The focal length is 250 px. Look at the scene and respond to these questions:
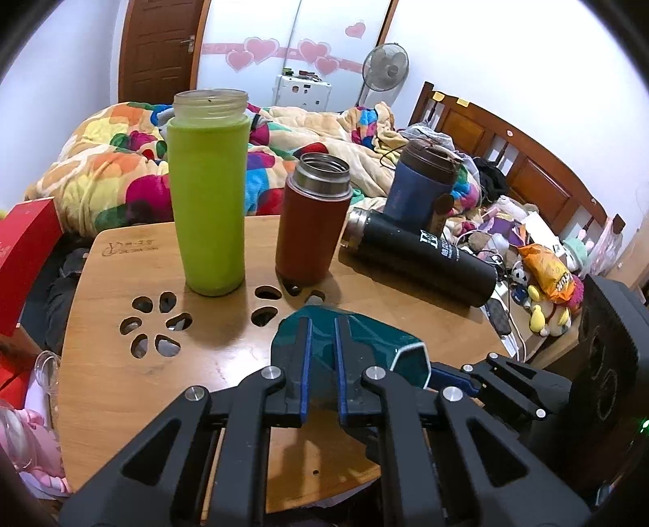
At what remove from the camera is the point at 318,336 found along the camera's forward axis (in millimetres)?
130

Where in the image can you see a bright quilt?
(101, 170)

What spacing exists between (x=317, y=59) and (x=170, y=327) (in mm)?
2232

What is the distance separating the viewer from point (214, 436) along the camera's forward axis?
0.198ft

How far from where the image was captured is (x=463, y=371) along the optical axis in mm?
134

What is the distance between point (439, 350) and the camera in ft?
0.794

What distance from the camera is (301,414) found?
0.215 ft

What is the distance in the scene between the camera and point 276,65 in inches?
59.92

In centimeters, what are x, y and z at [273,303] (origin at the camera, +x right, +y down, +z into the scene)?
(-5.0, 4.1, 23.9)

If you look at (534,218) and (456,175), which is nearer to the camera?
(456,175)

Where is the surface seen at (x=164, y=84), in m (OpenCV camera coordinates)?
(-1.575, -1.744, 1.588)

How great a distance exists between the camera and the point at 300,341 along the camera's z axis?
0.102 metres

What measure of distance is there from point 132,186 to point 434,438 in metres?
0.543

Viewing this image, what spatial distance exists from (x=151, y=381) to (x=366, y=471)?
0.185 m

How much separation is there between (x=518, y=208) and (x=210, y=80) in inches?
86.77

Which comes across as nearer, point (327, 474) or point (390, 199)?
point (327, 474)

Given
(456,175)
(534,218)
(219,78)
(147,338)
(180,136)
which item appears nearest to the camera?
(180,136)

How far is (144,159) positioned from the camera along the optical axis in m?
0.401
